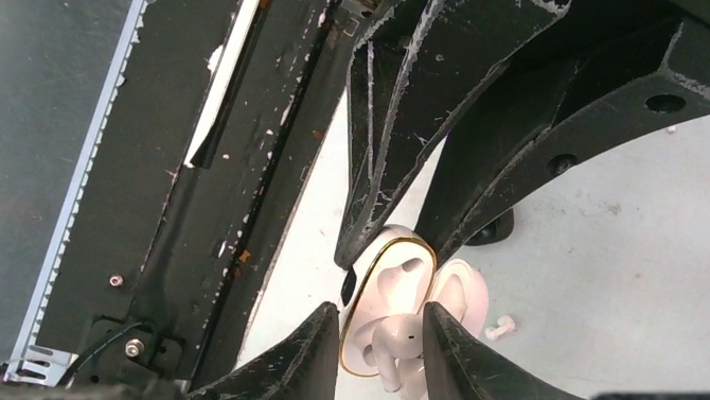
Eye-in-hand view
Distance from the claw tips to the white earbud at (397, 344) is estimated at 15 millimetres.
